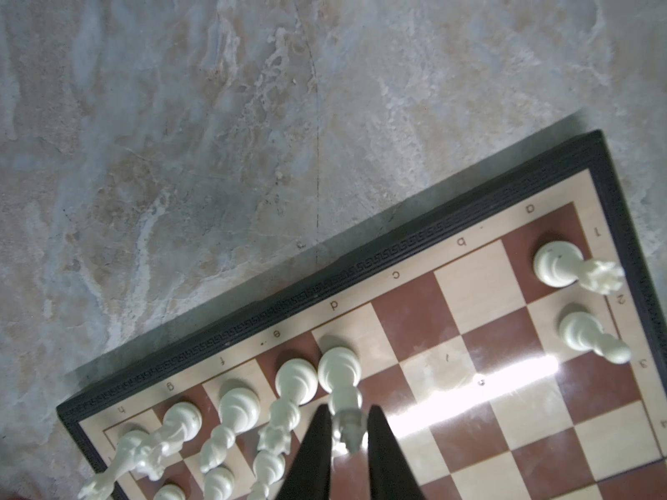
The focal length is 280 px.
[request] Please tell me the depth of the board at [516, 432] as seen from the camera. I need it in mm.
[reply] Along the camera's viewing axis, the board at [516, 432] is 129 mm out.
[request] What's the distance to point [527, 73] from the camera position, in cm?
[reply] Point [527, 73] sits 12.0 cm from the camera.
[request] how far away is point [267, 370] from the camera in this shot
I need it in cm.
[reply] The camera sees point [267, 370] at a depth of 13.8 cm.
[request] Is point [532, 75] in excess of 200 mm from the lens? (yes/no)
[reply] No
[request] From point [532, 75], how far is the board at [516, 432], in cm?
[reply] The 3D distance between point [532, 75] and the board at [516, 432] comes to 15.3 cm.
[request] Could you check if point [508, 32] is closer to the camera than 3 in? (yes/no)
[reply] No
